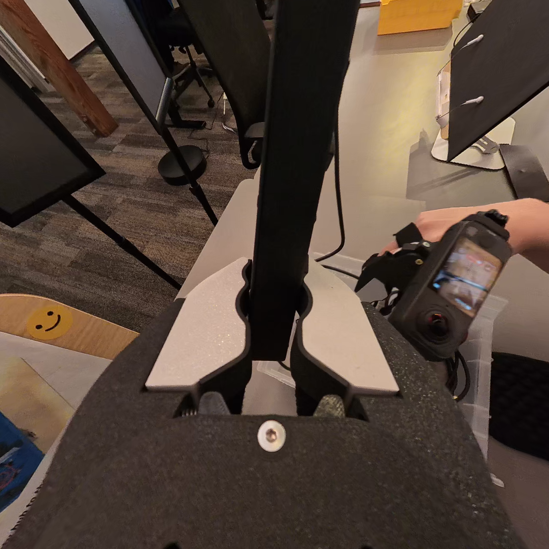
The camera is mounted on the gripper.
Going straight from the surface at (252, 106) to the surface at (199, 162) covers 87 centimeters.
The surface at (451, 186) lies at a distance from the surface at (448, 55) of about 65 centimeters.
Comparing the surface at (451, 186) and the surface at (199, 162), the more distant object is the surface at (199, 162).
Of the two, the surface at (448, 55) and the surface at (12, 136), the farther is the surface at (448, 55).
Ranking the surface at (334, 336) and the surface at (252, 106) by depth, the farther comes out as the surface at (252, 106).
The surface at (111, 72) sits 305 centimeters from the camera.
